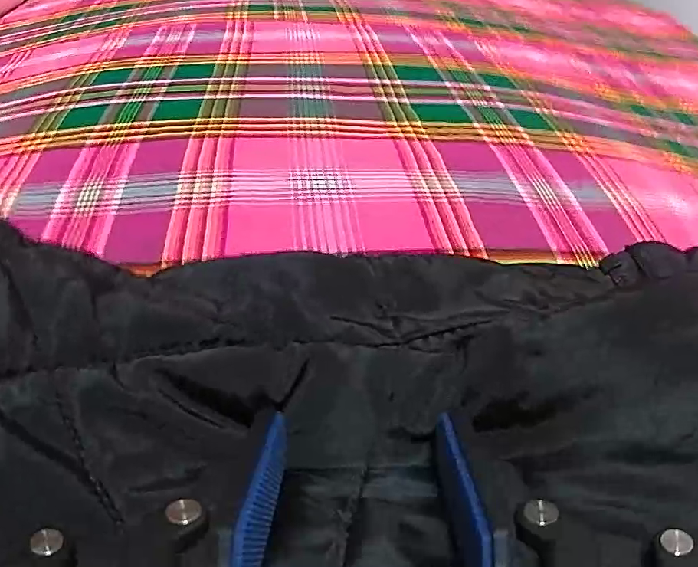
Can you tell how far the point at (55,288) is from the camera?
0.162 metres

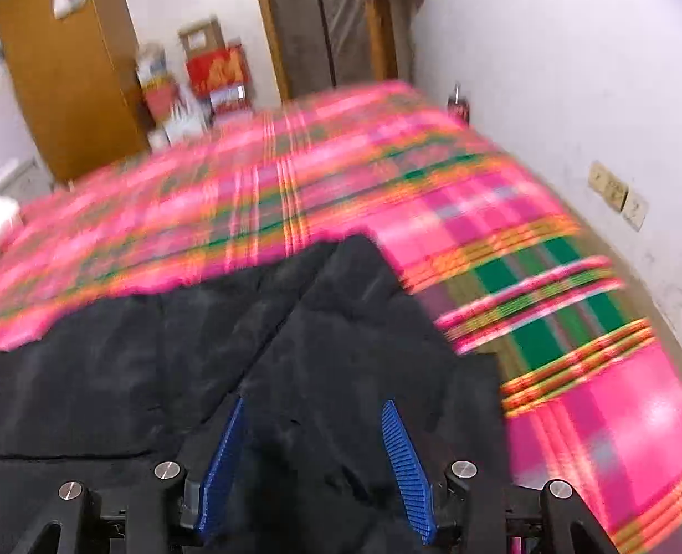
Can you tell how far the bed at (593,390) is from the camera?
0.178 metres

